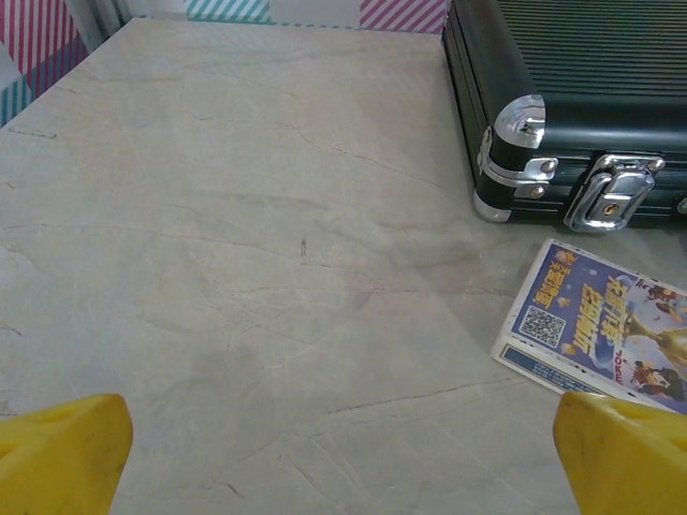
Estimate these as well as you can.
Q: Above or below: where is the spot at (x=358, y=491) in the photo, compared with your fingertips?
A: below
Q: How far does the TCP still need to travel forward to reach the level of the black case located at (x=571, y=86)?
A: 12.2 centimetres
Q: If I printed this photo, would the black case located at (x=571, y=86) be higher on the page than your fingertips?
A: yes
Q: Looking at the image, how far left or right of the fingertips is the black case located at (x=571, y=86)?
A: 9.8 centimetres right
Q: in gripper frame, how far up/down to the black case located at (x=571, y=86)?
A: 6.1 centimetres up
